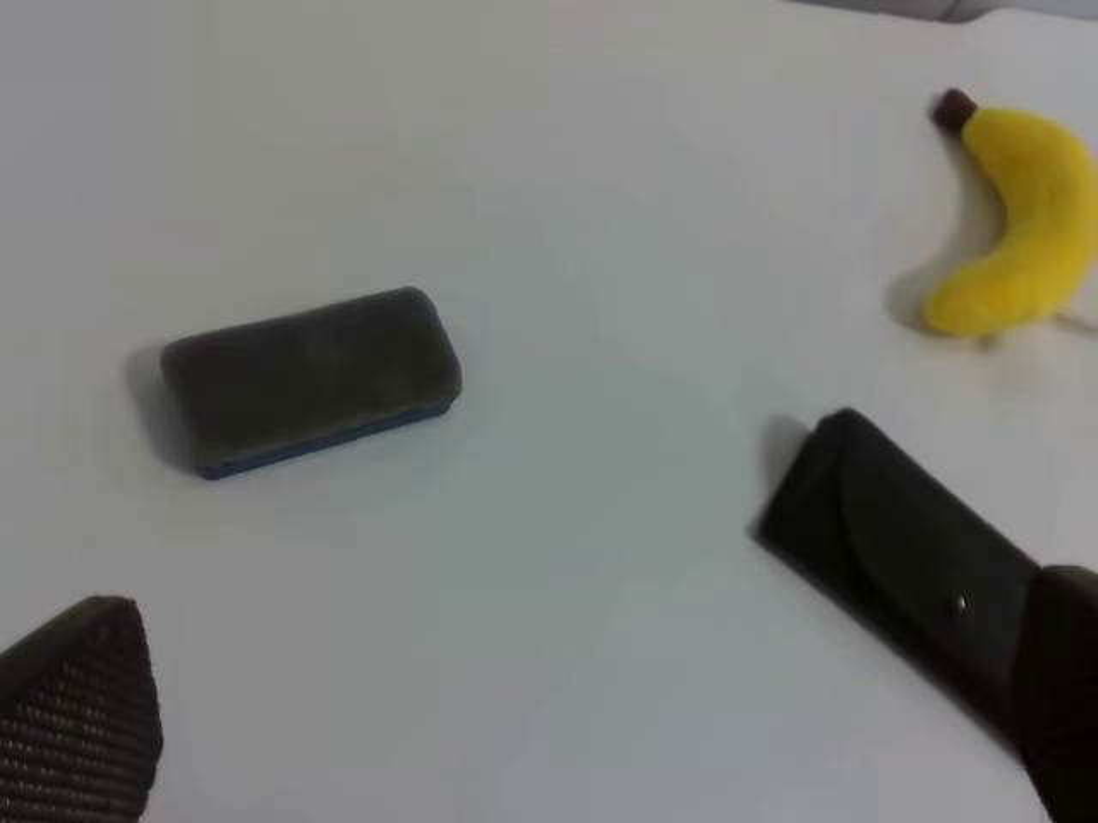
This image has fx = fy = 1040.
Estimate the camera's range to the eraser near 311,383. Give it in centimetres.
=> 41.3 centimetres.
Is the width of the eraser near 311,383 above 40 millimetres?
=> Yes.
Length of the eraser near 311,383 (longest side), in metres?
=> 0.111 metres.
